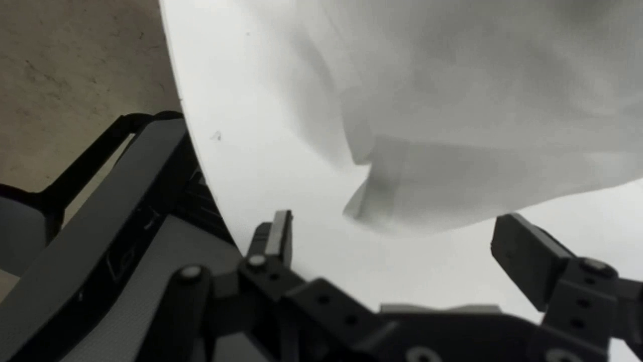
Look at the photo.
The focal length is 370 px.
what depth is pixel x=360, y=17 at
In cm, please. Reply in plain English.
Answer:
Pixel x=360, y=17 sits 14 cm from the camera.
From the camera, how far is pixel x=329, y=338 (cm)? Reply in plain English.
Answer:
Along the camera's viewing axis, pixel x=329, y=338 is 8 cm out.
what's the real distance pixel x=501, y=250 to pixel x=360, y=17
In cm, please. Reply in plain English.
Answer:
The distance of pixel x=501, y=250 from pixel x=360, y=17 is about 11 cm.
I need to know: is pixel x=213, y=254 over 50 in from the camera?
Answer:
No.
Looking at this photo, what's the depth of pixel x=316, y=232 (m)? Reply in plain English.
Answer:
Looking through the camera, pixel x=316, y=232 is about 0.24 m away.
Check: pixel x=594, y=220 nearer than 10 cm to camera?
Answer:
No.
